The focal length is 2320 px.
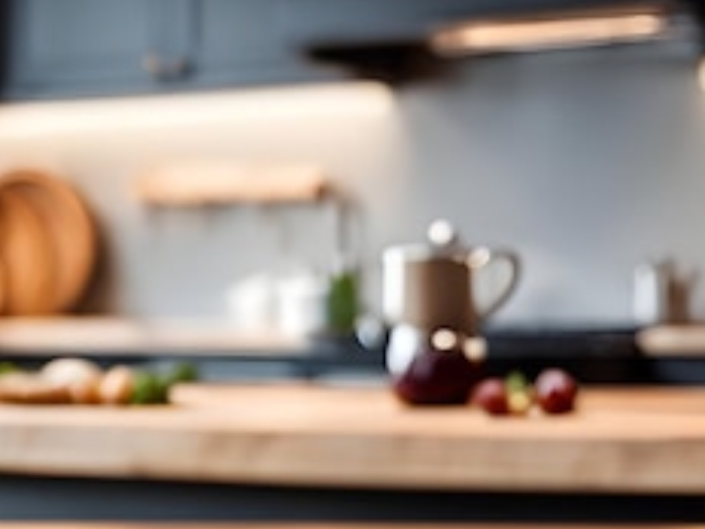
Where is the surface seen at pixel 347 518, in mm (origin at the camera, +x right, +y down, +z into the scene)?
(-6, 318, 2921)

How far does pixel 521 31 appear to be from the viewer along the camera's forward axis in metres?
5.89

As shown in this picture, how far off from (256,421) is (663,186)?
311 cm

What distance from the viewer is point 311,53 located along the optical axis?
5988 millimetres

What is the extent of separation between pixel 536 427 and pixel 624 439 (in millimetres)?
208

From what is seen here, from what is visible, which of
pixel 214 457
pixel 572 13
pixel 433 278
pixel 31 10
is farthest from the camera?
pixel 31 10

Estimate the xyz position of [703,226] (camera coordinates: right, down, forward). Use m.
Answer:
(0.86, -0.09, 5.85)

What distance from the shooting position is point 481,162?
20.2 feet

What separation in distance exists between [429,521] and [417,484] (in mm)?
66

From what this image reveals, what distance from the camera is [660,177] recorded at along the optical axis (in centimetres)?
591

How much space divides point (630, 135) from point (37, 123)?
1.81 meters

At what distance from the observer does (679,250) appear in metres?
5.87

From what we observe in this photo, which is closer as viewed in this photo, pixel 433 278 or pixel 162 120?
pixel 433 278

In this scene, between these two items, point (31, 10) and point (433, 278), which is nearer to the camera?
point (433, 278)

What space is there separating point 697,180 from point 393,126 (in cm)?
86

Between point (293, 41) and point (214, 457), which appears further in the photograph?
point (293, 41)

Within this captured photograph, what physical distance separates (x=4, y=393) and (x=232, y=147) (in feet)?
10.8

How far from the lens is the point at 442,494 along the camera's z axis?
2.86 metres

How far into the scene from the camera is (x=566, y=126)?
6.03 m

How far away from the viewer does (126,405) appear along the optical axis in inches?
127

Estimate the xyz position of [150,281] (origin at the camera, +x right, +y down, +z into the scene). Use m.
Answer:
(-0.58, 0.05, 6.63)

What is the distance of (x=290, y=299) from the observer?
598 cm

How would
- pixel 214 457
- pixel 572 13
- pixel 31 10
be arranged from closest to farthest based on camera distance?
pixel 214 457, pixel 572 13, pixel 31 10
